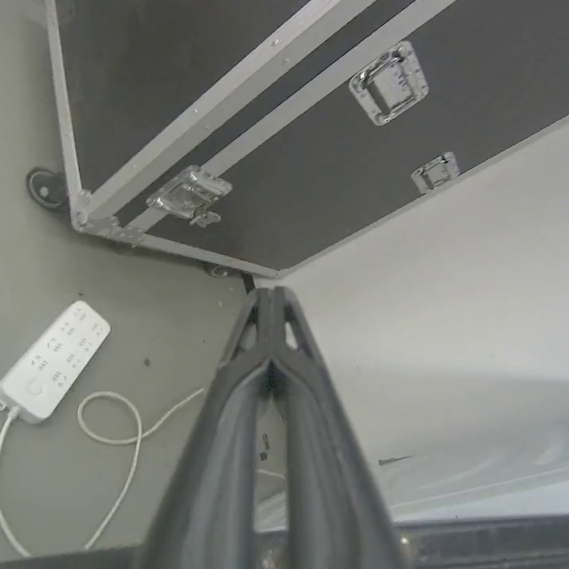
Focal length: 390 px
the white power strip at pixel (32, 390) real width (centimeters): 10.0
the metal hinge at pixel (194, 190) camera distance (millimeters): 773
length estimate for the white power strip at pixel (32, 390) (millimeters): 245
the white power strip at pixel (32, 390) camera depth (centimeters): 64.2
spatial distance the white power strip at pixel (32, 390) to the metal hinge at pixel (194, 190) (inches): 18.0
